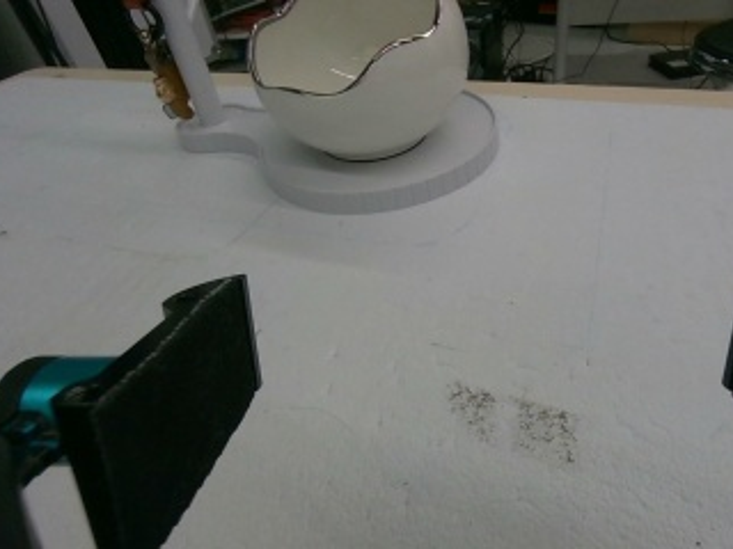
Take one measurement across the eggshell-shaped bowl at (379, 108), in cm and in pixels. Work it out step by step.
True size ≈ 12.5 cm
Edges: (255, 80), (466, 80)
Size in pixels = 466 − 255 = 211 px
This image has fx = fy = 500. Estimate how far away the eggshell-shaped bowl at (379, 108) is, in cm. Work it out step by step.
Depth = focal length × true size / size in pixels = 500 × 12.5 / 211 = 29.6 cm
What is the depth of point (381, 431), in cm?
19.1
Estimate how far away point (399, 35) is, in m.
0.338
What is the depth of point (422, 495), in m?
0.171
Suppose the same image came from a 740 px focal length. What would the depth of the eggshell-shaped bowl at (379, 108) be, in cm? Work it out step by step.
Depth = focal length × true size / size in pixels = 740 × 12.5 / 211 = 43.8 cm
